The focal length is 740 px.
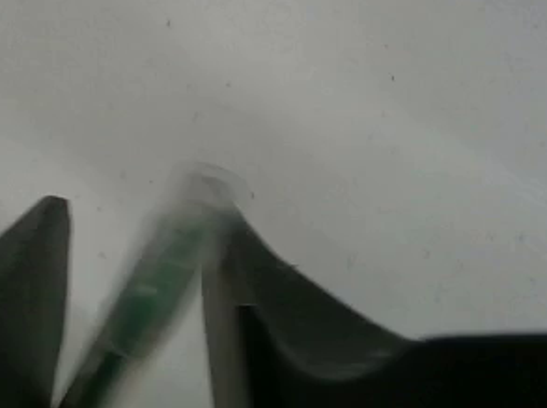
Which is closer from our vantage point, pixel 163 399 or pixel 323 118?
pixel 323 118

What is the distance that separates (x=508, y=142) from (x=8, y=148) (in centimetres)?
21.8

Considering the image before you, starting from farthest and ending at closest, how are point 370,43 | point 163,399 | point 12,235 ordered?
point 163,399
point 370,43
point 12,235

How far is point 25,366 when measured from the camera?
0.301ft

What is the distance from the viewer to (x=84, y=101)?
0.31 m

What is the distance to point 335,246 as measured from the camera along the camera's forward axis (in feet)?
0.87

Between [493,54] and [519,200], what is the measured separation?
0.150 feet

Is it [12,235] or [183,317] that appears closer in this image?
[12,235]

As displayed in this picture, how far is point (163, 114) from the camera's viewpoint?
295 mm

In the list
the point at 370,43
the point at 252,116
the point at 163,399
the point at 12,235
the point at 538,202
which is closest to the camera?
the point at 12,235

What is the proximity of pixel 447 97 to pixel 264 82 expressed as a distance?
0.218 ft

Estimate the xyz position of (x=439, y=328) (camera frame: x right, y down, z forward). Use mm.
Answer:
(52, 39, 251)

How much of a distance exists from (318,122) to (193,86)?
55 millimetres

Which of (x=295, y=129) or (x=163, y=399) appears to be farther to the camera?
(x=163, y=399)

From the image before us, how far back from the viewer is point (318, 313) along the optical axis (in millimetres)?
89

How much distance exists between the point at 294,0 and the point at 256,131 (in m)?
0.05

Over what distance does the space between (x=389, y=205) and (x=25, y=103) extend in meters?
0.18

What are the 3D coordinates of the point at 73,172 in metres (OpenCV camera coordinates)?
(-0.088, -0.014, 0.317)

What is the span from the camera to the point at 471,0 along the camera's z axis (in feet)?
0.79

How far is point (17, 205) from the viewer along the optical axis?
33.3 cm

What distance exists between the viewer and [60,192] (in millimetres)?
321

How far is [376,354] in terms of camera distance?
2.71 inches

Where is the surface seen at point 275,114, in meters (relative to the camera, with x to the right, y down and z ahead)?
(0.000, -0.033, 0.274)
